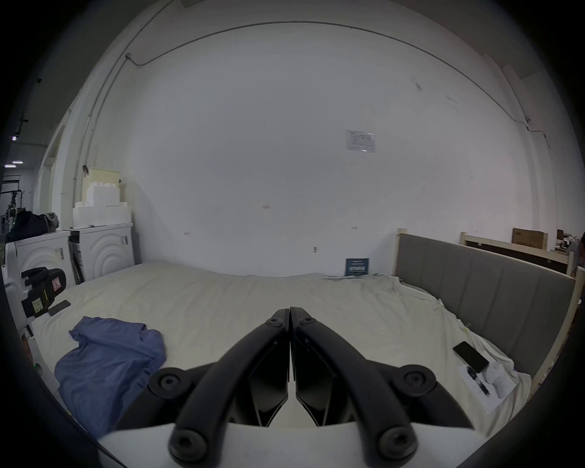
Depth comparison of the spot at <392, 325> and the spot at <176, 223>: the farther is the spot at <176, 223>.
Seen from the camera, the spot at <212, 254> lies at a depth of 121.8 cm.
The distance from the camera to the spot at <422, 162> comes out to 108.8 cm.
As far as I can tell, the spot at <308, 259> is 119.8 cm from the camera.
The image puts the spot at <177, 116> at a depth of 110.1 cm.
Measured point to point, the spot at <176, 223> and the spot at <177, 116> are 99.1 cm apart.
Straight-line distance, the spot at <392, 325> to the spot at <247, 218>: 105.9 cm.
